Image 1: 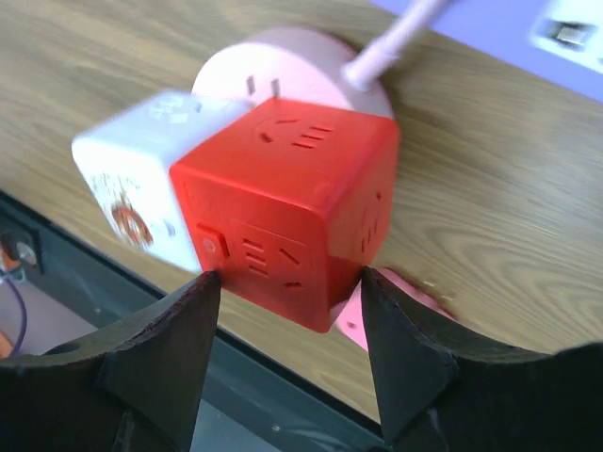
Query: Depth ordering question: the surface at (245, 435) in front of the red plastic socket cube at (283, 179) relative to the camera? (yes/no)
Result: no
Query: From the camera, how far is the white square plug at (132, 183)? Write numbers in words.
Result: fourteen centimetres
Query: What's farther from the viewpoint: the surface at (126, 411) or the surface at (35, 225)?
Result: the surface at (35, 225)
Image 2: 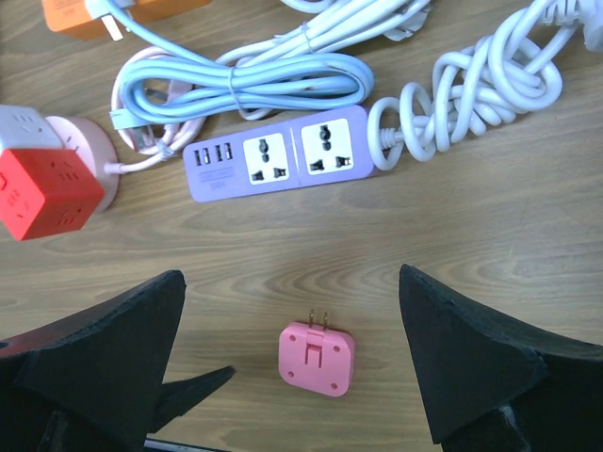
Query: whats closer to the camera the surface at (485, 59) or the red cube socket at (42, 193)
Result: the surface at (485, 59)
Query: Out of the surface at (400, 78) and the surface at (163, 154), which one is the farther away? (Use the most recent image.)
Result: the surface at (163, 154)
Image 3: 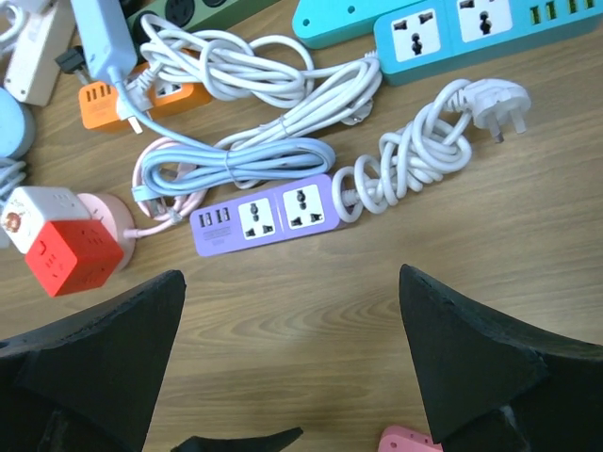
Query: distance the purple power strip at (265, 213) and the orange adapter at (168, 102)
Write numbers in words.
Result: sixteen centimetres
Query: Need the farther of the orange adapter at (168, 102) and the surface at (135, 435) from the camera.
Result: the orange adapter at (168, 102)
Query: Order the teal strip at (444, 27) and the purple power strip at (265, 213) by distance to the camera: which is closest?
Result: the teal strip
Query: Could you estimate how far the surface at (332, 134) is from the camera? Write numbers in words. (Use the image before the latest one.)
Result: twenty-five centimetres
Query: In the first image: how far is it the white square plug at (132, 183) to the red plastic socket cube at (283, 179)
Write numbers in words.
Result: seven centimetres
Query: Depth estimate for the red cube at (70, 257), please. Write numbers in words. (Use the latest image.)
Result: thirty-six centimetres
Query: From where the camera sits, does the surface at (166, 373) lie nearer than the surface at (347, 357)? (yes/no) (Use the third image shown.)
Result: no
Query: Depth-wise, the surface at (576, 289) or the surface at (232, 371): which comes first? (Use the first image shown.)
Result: the surface at (576, 289)
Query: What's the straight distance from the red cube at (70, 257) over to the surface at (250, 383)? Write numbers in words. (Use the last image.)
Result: twenty-two centimetres
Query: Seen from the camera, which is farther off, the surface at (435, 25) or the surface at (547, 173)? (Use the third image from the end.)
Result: the surface at (547, 173)
